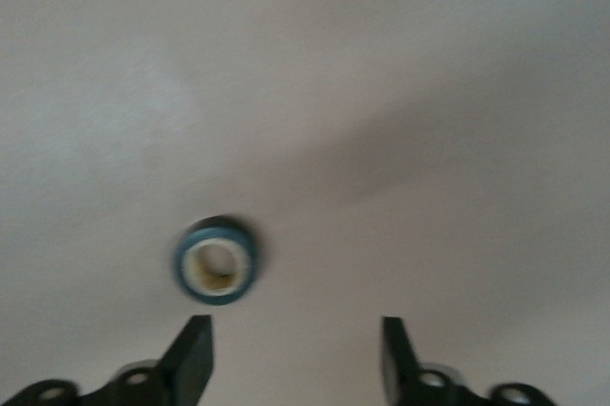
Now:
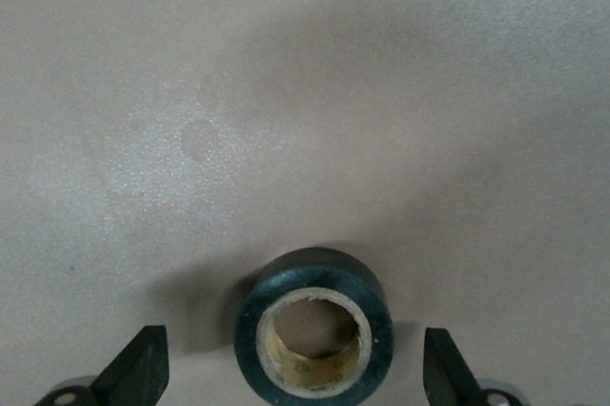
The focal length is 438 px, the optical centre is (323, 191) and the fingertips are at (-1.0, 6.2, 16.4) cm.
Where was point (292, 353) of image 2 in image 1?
[204, 272]
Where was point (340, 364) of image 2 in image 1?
[230, 279]
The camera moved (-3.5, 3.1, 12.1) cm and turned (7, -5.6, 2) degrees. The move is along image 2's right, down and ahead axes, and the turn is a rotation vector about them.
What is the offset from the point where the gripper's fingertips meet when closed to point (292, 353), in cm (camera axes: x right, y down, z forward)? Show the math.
In image 1: (204, 272)
Lens distortion: small
Without the rotation = (204, 272) rotated by (-7, 5.6, -2) degrees = (250, 330)
Disparity in x = 250 - 292 = -42 px
Pixels from centre = 250 - 323 = -73 px
Depth = (focal length × move right - pixels from centre × move ahead) / disparity = (438 × (-3.5) - (-73) × 12.1) / (-42) = (-1533 - (-883.3)) / (-42) = -649.7 / (-42) = 15.5 cm
Right of the camera = (x - centre x) × depth / focal length = (292 - 323) × 15.5 / 438 = -1.1 cm
Down from the camera = (y - centre y) × depth / focal length = (353 - 191) × 15.5 / 438 = 5.7 cm
Offset = (right, down, depth) - fingertips = (-1.1, 5.7, 15.5) - (-1.0, 6.2, 16.4) = (-0.1, -0.5, -0.9) cm
Between the fingers? yes
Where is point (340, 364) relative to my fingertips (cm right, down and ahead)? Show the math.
In image 1: (230, 279)
Lens distortion: small
Without the rotation = (230, 279) rotated by (-7, 5.6, -2) degrees = (276, 337)
Disparity in x = 276 - 340 = -64 px
Pixels from centre = 276 - 323 = -47 px
Depth = (focal length × move right - pixels from centre × move ahead) / disparity = (438 × (-3.5) - (-47) × 12.1) / (-64) = (-1533 - (-568.7)) / (-64) = -964.3 / (-64) = 15.1 cm
Right of the camera = (x - centre x) × depth / focal length = (340 - 323) × 15.1 / 438 = 0.6 cm
Down from the camera = (y - centre y) × depth / focal length = (364 - 191) × 15.1 / 438 = 6.0 cm
Offset = (right, down, depth) - fingertips = (0.6, 6.0, 15.1) - (-1.0, 6.2, 16.4) = (1.6, -0.2, -1.3) cm
Between the fingers? yes
